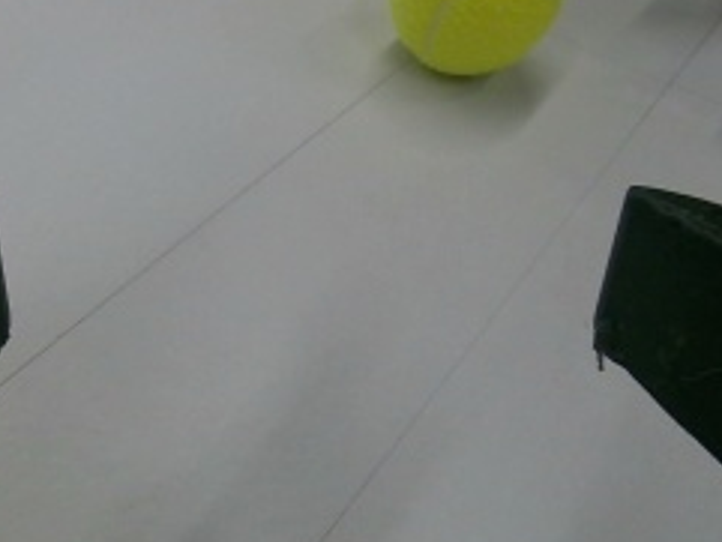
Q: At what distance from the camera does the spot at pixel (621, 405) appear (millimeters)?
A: It's about 190 millimeters away.
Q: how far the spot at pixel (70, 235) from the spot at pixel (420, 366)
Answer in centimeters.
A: About 11.3 centimeters, straight-line.
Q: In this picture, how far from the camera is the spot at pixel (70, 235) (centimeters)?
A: Somewhere near 19.1 centimeters.
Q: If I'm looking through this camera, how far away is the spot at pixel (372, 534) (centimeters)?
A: That's 15.3 centimeters.
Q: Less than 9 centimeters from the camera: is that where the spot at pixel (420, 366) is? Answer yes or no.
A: No
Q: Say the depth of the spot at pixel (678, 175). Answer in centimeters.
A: Somewhere near 26.1 centimeters.
